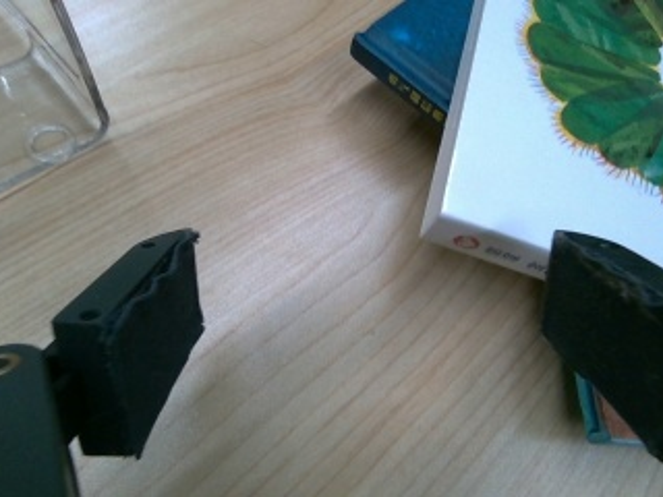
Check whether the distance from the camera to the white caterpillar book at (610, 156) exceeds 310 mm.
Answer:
No.
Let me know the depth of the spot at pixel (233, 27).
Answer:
~181 mm.
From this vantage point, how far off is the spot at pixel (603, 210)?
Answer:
~116 mm.
